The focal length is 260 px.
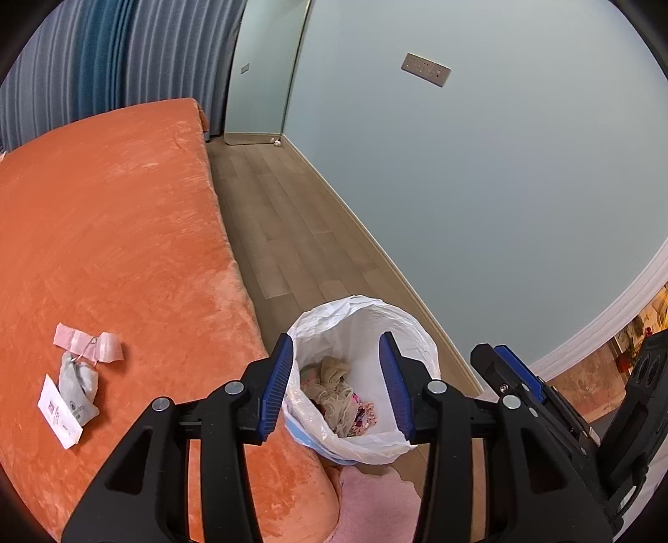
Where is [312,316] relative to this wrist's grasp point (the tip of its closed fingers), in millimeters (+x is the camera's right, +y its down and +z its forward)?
(-30, 28, 229)

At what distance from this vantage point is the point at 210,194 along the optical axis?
1.842 ft

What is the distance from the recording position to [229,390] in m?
0.08

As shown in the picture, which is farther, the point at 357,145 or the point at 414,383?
the point at 357,145

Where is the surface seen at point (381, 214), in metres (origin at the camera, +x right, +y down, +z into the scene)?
(0.231, -0.280, 1.228)

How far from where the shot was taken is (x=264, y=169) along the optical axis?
1.60 m

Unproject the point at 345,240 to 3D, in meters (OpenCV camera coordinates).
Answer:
(0.057, -0.164, 1.344)

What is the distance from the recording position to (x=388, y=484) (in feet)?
0.87

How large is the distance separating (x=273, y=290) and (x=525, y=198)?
0.99 m

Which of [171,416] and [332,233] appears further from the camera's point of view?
[332,233]

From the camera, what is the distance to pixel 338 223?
142.2 cm

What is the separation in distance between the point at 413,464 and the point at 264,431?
0.94 meters

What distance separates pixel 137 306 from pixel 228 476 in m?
0.39

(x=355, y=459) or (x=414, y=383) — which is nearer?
(x=414, y=383)

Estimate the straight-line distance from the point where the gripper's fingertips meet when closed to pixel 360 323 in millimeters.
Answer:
319

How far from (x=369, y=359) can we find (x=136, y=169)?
784 mm

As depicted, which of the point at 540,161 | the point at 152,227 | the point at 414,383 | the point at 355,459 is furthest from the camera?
the point at 540,161

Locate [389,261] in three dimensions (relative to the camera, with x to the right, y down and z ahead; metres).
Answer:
(0.270, -0.049, 1.245)

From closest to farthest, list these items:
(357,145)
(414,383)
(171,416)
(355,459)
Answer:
(171,416)
(414,383)
(355,459)
(357,145)

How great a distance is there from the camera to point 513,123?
591 millimetres

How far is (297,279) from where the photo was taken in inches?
42.75

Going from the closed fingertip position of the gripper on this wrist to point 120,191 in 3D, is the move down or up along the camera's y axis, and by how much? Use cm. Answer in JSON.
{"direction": "up", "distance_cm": 23.6}

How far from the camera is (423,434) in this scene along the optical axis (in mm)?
67

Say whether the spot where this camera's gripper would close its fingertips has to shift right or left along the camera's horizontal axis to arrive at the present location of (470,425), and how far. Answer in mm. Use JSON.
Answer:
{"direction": "right", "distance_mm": 42}

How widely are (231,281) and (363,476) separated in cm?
38.7

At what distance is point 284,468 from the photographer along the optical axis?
0.25m

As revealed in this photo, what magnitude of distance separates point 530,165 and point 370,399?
32.61 inches
